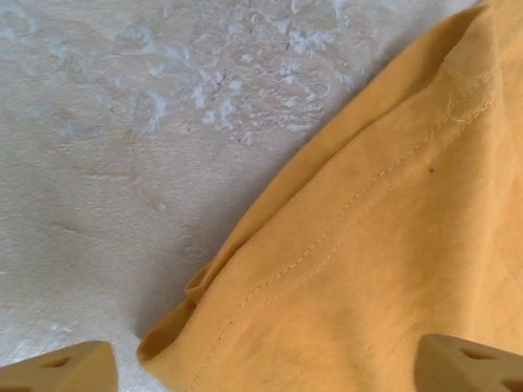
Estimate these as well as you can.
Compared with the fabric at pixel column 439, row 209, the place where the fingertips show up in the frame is lower.
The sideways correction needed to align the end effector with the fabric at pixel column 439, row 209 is 2.4 in to the right.
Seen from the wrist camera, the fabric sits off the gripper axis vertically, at 0.4 in up.
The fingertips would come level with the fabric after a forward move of 2.3 in.
